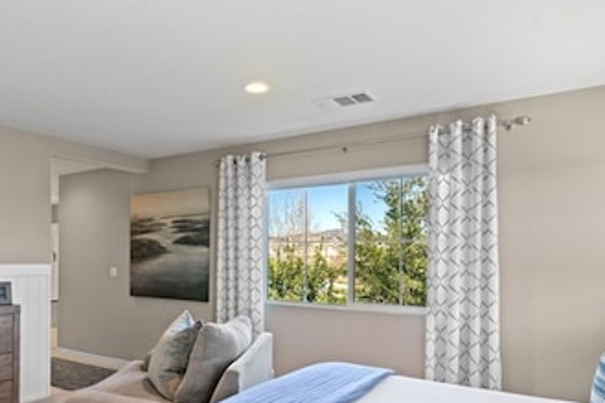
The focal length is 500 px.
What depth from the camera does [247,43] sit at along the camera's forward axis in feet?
9.02

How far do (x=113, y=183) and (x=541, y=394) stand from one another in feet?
16.1

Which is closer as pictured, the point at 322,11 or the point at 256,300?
the point at 322,11

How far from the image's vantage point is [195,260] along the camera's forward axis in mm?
5160

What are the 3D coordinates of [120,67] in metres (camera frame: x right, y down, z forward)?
(-1.11, -0.80, 3.00)

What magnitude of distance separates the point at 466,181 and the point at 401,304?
115 cm

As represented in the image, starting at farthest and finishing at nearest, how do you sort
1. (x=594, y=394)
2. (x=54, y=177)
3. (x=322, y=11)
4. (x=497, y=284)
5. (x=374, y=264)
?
1. (x=54, y=177)
2. (x=374, y=264)
3. (x=497, y=284)
4. (x=322, y=11)
5. (x=594, y=394)

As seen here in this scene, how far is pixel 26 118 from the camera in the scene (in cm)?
399

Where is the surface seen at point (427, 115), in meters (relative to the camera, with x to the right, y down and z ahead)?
(0.96, -0.66, 4.17)

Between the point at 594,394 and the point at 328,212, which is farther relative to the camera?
the point at 328,212

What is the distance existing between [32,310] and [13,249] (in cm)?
57

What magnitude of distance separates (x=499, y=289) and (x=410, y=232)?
870mm

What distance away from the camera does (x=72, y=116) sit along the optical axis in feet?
13.1

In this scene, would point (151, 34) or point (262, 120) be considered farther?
point (262, 120)

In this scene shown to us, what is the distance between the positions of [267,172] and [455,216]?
72.0 inches

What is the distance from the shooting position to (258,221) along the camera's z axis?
4773mm

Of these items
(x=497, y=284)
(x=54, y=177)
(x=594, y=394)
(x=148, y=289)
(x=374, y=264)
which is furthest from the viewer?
(x=54, y=177)

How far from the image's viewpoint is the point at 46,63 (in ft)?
9.53

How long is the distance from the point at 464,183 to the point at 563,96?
32.9 inches

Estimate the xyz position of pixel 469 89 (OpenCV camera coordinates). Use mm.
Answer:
(1104, -730, 3611)

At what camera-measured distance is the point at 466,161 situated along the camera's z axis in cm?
394

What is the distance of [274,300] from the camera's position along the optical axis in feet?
15.8

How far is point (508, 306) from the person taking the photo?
373 centimetres
